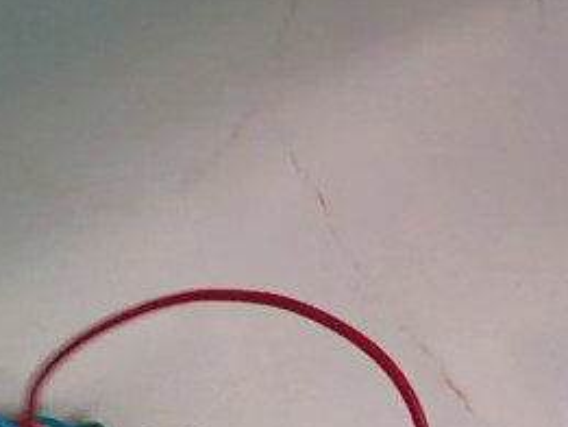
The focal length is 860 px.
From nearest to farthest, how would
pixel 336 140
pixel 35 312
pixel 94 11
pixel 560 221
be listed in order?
pixel 35 312
pixel 94 11
pixel 336 140
pixel 560 221

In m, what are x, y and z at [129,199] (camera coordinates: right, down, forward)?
(-0.043, -0.004, 0.249)

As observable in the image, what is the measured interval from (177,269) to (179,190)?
0.89 inches

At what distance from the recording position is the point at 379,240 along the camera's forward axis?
27.6cm

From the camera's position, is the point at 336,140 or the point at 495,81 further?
the point at 495,81

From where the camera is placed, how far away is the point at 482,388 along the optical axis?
28.0 cm

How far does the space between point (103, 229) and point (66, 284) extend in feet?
0.06

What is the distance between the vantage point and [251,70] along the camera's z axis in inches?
10.65

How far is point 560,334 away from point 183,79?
6.13 inches

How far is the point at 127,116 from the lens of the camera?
25.3cm

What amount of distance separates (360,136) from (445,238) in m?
0.04

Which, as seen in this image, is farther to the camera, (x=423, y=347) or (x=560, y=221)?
(x=560, y=221)

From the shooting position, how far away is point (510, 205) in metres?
0.30

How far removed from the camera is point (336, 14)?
286mm

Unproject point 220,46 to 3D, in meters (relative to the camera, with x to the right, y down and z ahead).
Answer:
(-0.019, -0.052, 0.268)

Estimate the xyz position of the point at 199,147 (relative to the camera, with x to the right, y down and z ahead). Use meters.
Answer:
(-0.025, -0.020, 0.259)

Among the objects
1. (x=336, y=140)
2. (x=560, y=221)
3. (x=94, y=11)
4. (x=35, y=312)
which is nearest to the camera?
(x=35, y=312)

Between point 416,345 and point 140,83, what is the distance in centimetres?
11.7

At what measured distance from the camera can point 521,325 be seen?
290mm

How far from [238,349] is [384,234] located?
0.06 m

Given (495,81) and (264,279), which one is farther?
(495,81)

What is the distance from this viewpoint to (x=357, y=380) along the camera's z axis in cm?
26.4

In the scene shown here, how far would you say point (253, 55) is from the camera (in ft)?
0.89
